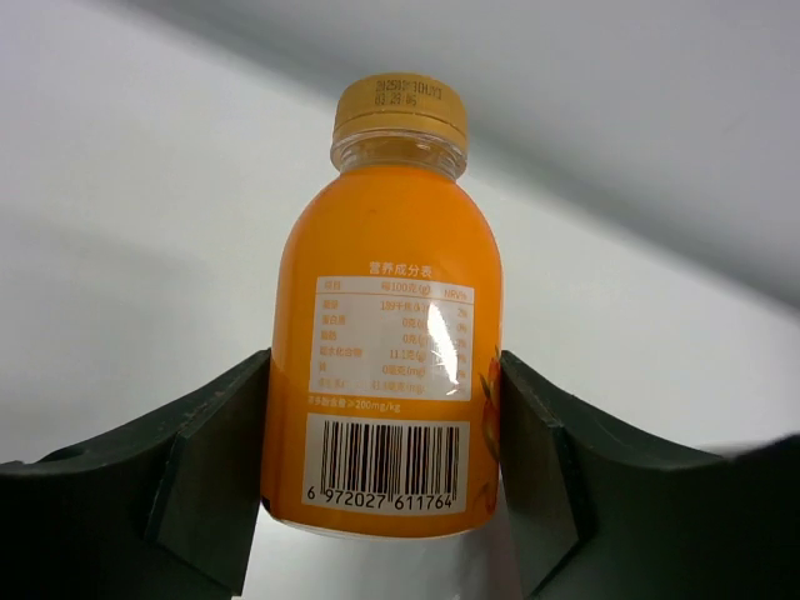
What does the bottle at (381, 449) measure across (centimetres)? Tell me briefly. -> About 5.6 cm.
How long is the bottle at (381, 449), as best you can tell (centimetres)? Answer in a sentence. -> It's about 11.3 cm long.
If I'm looking through this camera, how far away is the bottle at (381, 449) (centimetres)? Tell me briefly. -> Around 10.1 cm.
